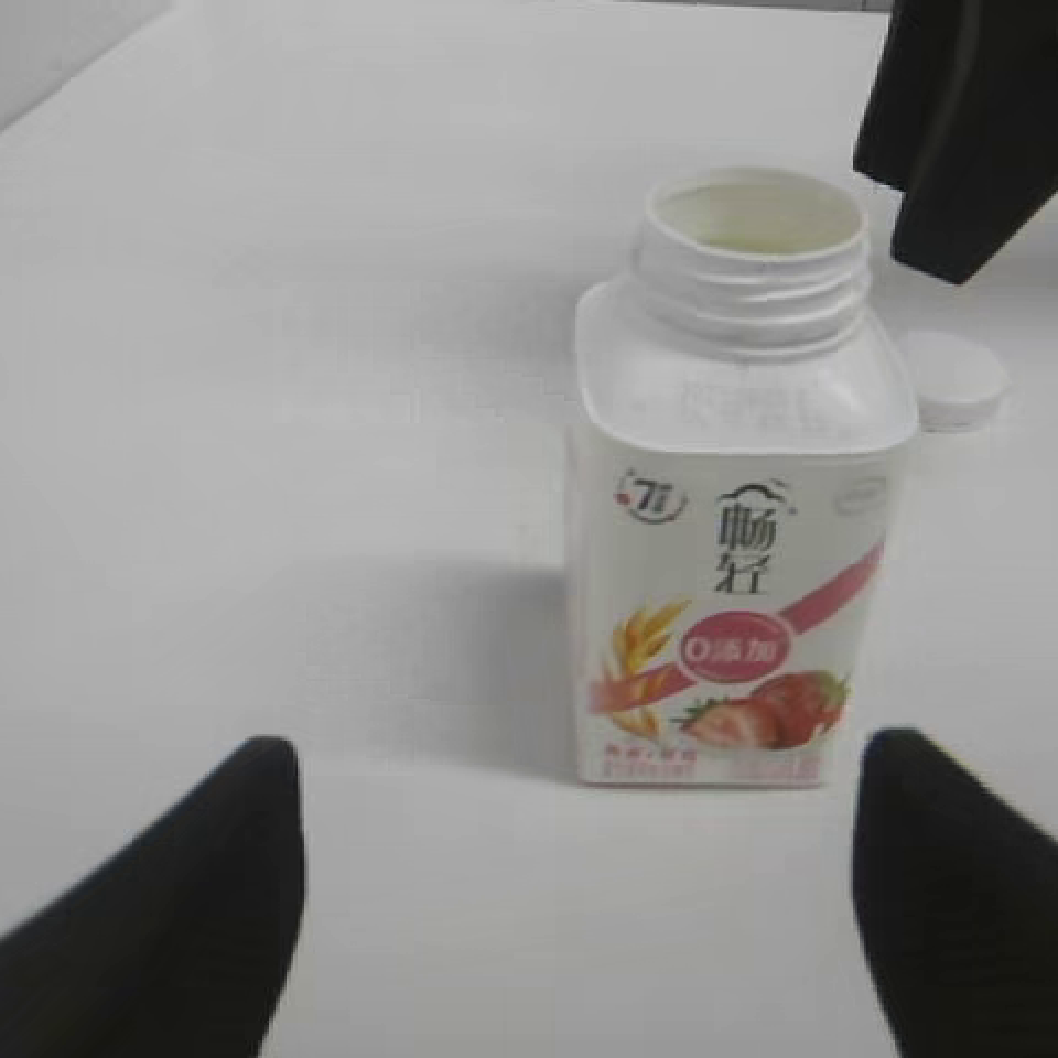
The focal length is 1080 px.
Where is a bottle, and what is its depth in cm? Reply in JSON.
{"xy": [743, 428], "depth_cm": 17.9}
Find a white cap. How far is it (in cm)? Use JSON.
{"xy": [959, 375], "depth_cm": 35.3}
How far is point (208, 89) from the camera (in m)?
0.53
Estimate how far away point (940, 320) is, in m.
0.39
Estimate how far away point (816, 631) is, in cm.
20.7
